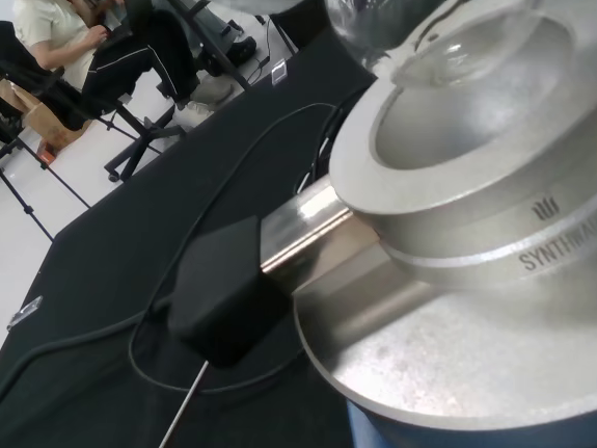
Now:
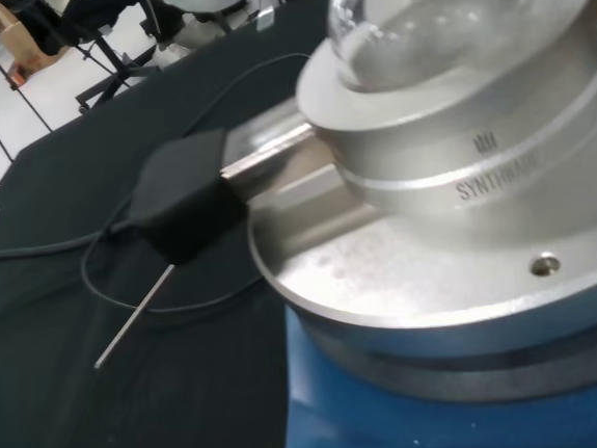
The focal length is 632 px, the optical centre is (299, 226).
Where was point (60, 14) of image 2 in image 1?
[80, 90]
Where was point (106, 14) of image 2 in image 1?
[123, 83]
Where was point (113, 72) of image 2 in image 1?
[137, 137]
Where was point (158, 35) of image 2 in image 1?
[175, 96]
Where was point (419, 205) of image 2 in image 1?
[479, 280]
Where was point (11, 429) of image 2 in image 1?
out of view
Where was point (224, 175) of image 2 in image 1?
[265, 270]
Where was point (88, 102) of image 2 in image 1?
[117, 169]
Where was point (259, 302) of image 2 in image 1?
[312, 372]
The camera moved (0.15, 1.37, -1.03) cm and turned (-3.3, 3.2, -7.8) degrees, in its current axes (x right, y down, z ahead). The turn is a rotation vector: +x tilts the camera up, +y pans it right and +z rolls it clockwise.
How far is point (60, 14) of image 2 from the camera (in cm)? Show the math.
In image 1: (80, 90)
Lens distortion: small
With the camera's turn undone = (80, 90) rotated by (3.3, -3.2, 7.8) degrees = (60, 16)
Disparity in y = 16 − 14 = 2 px, too small to triangulate
Estimated depth ≈ 286.9 cm
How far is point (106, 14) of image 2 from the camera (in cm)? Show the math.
In image 1: (123, 83)
Lens distortion: small
With the camera's turn undone = (123, 83) rotated by (3.3, -3.2, 7.8) degrees = (106, 16)
Disparity in y = 16 − 14 = 2 px, too small to triangulate
Estimated depth ≈ 295.3 cm
